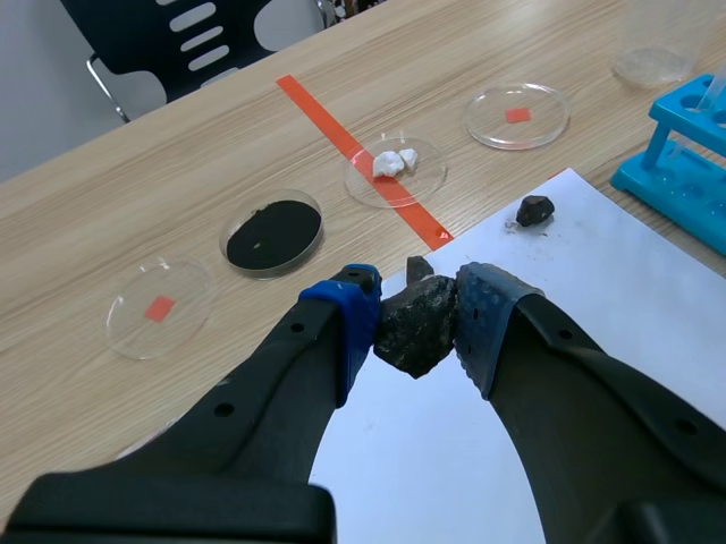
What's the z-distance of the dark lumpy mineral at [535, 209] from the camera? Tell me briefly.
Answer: The distance from the camera to the dark lumpy mineral at [535, 209] is 32.7cm.
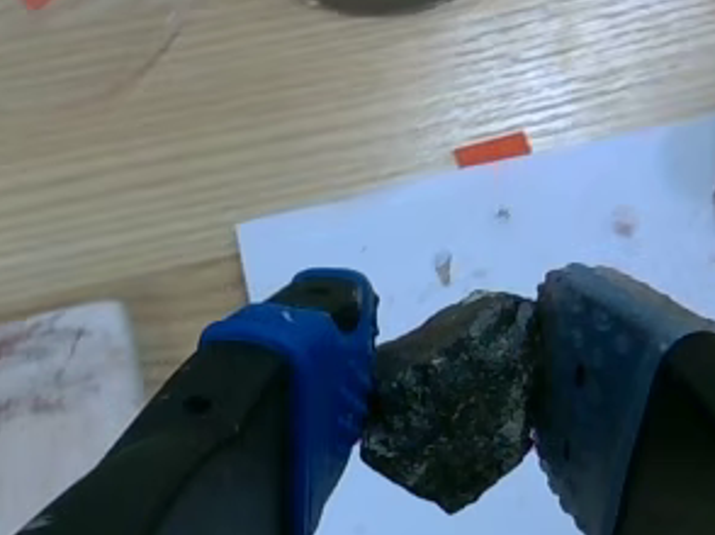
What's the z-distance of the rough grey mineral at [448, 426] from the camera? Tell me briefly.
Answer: The distance from the camera to the rough grey mineral at [448, 426] is 14.0cm.
